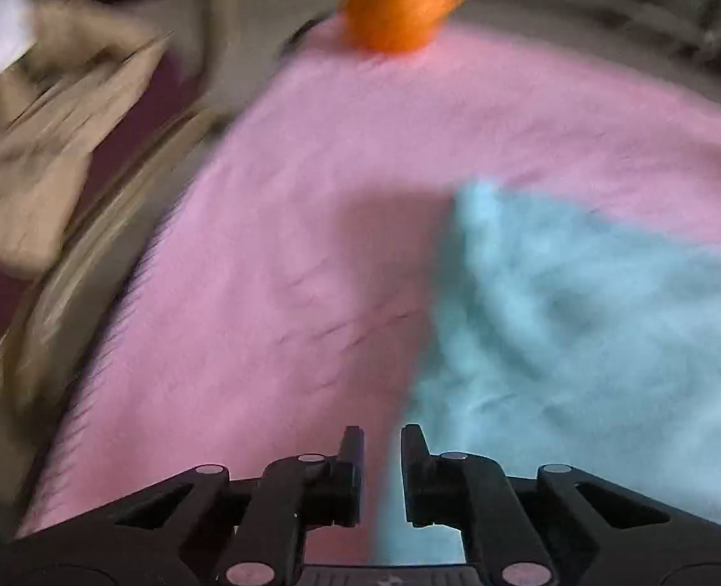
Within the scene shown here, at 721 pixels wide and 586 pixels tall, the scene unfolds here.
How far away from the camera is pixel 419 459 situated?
0.105m

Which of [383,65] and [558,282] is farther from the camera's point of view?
[383,65]

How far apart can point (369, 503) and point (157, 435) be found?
99 millimetres

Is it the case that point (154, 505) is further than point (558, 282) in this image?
No

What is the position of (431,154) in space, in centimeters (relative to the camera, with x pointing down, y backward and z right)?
(-9.9, -32.3, 4.9)

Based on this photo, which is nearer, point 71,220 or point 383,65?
point 71,220

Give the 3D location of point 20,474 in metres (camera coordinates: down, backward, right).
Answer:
(0.088, -0.182, -0.176)

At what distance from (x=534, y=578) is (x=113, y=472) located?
7.38 inches

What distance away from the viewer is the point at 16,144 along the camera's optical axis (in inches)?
8.70

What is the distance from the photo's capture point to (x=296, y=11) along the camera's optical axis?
1.505 metres

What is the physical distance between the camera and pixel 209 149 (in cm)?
33.1

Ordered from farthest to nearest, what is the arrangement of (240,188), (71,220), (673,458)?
(240,188)
(71,220)
(673,458)

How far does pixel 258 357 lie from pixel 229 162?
0.154m

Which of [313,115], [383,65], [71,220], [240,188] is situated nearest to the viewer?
[71,220]

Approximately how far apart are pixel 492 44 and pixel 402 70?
0.476 feet

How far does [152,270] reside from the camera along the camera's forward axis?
247mm

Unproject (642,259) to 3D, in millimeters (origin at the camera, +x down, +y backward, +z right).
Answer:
(-25, -270, 184)

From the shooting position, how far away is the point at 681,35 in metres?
1.687

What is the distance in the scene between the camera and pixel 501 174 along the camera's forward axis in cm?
31.5

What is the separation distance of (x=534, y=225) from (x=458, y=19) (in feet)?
5.323

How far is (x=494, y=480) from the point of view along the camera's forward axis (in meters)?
0.085

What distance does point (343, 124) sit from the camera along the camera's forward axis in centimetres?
34.1

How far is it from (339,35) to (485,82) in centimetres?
16.4
